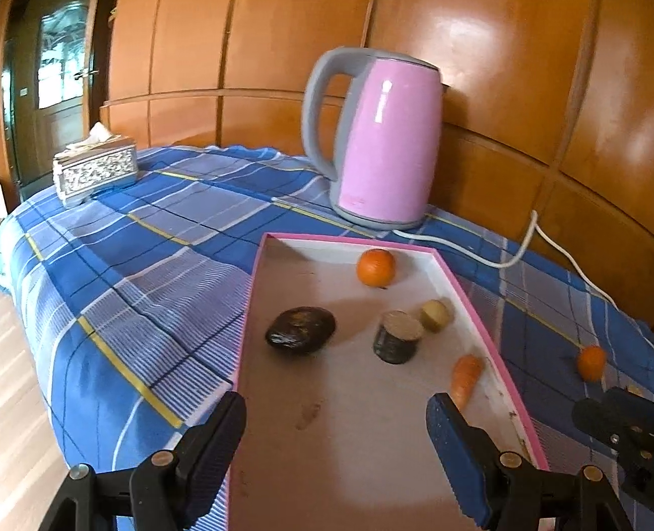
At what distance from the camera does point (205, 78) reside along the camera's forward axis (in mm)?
682

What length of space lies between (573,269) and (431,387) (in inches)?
17.08

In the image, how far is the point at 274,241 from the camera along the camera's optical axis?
0.32 metres

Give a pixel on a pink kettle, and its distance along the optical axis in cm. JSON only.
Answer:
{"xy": [382, 139], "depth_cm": 36.2}

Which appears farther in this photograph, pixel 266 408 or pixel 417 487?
pixel 266 408

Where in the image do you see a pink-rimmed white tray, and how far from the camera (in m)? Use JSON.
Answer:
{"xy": [362, 446], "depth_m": 0.164}

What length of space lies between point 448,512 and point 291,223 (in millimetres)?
362

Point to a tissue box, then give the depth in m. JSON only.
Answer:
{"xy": [95, 169], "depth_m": 0.439}

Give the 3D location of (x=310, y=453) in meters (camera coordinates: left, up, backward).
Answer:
(0.011, -0.109, -0.156)

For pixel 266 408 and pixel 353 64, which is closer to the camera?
pixel 266 408

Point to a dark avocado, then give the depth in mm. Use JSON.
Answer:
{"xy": [301, 330], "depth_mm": 205}

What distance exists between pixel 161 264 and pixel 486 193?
52.1cm

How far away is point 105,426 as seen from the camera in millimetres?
157

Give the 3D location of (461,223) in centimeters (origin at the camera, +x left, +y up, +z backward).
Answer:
(-22.8, 7.7, -49.2)

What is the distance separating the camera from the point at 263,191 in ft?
1.63

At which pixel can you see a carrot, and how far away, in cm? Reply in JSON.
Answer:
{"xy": [465, 375], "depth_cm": 19.9}

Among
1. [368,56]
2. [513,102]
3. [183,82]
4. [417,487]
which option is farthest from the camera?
[183,82]

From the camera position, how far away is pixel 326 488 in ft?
0.45

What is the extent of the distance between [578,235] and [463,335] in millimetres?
398

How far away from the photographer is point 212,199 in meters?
0.46

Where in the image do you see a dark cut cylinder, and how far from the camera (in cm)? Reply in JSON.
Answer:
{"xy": [397, 337], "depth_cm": 21.1}

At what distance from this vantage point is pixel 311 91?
1.117ft

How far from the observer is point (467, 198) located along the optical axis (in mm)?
521
